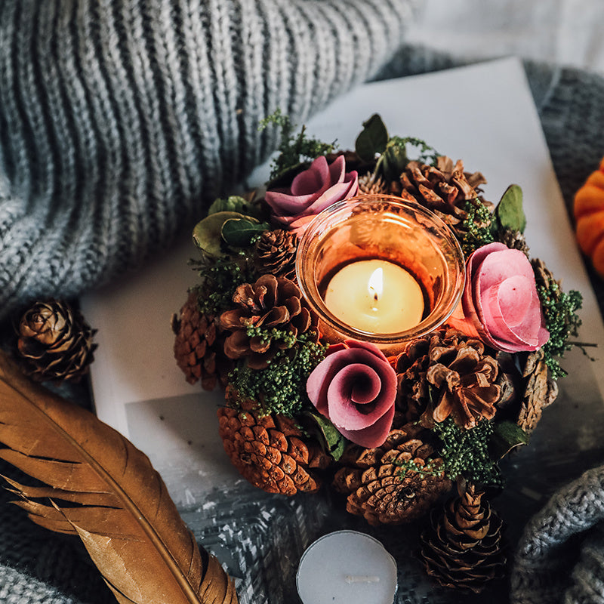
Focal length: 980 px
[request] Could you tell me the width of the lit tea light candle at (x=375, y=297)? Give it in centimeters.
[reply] Side to side, the width of the lit tea light candle at (x=375, y=297) is about 3.8 cm.
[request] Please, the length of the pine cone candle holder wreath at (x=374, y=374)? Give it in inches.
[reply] The length of the pine cone candle holder wreath at (x=374, y=374) is about 7.5 in.
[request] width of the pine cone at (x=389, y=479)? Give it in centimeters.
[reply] The width of the pine cone at (x=389, y=479) is 4.1 cm.
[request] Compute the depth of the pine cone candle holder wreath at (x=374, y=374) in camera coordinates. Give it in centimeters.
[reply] Looking through the camera, the pine cone candle holder wreath at (x=374, y=374) is about 34.3 cm away.
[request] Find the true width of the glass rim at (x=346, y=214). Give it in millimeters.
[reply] The breadth of the glass rim at (x=346, y=214) is about 62 mm.
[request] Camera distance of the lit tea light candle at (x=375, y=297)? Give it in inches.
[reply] The estimated depth of the lit tea light candle at (x=375, y=297) from the camera is 14.8 in.
